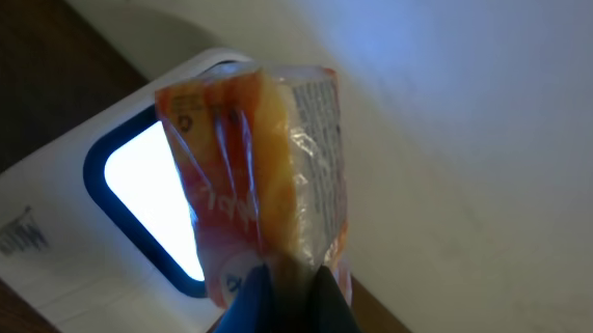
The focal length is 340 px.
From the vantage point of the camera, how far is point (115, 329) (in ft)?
0.405

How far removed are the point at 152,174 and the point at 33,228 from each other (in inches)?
1.63

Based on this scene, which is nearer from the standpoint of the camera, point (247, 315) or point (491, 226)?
point (247, 315)

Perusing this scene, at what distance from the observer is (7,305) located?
13.3cm

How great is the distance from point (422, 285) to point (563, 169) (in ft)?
0.531

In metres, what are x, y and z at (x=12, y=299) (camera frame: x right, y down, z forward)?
(-0.117, 0.055, 0.134)

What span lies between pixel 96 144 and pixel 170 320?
0.227ft

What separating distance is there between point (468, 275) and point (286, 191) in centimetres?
26.6

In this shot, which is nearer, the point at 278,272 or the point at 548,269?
the point at 278,272

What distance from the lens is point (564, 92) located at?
16.6 cm

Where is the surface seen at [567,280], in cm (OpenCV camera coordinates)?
(20.1, 8.5, 25.6)

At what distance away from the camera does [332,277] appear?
0.284 ft

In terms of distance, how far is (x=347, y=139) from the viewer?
0.217 m

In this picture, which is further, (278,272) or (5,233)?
(5,233)

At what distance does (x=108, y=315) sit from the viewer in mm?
120

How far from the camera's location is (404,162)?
0.717ft

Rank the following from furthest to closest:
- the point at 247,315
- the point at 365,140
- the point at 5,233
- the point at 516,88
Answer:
the point at 365,140, the point at 516,88, the point at 5,233, the point at 247,315

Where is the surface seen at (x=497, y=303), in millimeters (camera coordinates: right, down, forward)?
(176, 120, 300)

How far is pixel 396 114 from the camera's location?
19.7 centimetres

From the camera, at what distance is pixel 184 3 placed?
0.181 m

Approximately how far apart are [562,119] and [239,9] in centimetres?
17.6

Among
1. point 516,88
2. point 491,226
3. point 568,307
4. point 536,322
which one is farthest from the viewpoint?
point 536,322

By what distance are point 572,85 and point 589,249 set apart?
0.431ft
